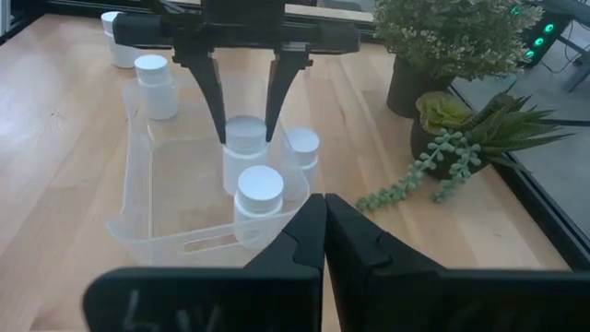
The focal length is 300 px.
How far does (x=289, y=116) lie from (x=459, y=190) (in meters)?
0.239

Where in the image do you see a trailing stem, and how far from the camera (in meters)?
(406,180), 0.339 meters

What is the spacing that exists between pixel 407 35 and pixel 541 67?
12.709 feet

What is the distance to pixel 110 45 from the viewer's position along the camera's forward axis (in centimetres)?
43.7

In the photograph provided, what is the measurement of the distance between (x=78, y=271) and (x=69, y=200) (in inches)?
3.17

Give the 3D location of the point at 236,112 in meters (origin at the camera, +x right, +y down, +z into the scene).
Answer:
(-0.071, -0.066, 0.368)

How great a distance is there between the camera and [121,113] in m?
0.382

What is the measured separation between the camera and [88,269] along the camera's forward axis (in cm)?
24.1

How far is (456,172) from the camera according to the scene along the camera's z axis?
0.317 meters

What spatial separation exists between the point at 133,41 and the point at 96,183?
164 millimetres

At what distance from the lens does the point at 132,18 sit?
207 mm

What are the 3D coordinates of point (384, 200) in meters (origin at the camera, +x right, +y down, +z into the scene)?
(0.098, 0.037, 0.325)

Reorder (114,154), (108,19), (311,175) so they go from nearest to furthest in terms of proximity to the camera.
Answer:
(311,175) < (114,154) < (108,19)

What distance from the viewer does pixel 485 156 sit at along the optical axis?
315mm

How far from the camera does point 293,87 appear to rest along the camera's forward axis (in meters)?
0.482

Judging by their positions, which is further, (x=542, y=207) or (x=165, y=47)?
(x=542, y=207)

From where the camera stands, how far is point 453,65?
340mm
